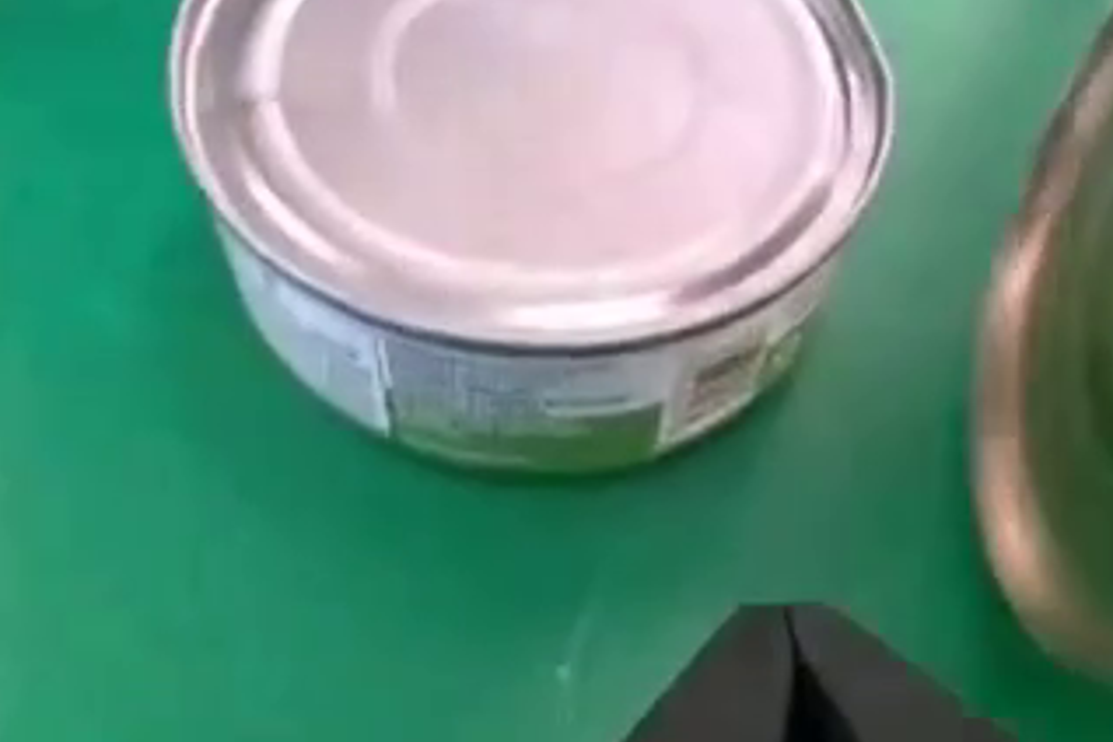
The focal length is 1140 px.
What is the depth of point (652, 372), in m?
0.125
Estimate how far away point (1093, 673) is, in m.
0.139
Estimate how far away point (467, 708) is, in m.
0.128
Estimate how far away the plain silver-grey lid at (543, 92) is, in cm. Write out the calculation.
True size ≈ 8.3 cm
Edge pixels: (173, 92), (887, 92)
Size in pixels = 887 − 173 = 714 px
Depth = focal length × true size ÷ size in pixels = 1140 × 8.3 ÷ 714 = 13.3 cm
